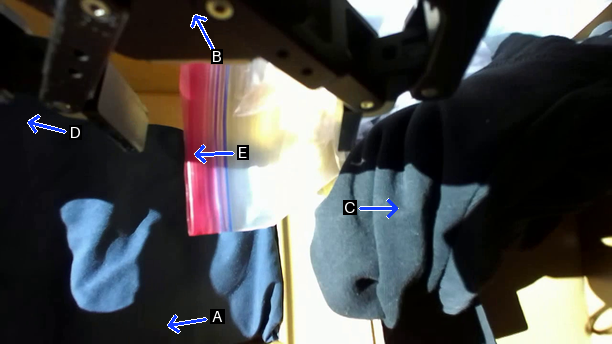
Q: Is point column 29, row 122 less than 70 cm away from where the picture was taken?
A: yes
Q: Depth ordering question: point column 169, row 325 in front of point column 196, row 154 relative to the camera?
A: no
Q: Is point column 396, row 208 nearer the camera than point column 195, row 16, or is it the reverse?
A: point column 195, row 16
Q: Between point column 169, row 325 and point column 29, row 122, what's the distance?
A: 23.5 cm
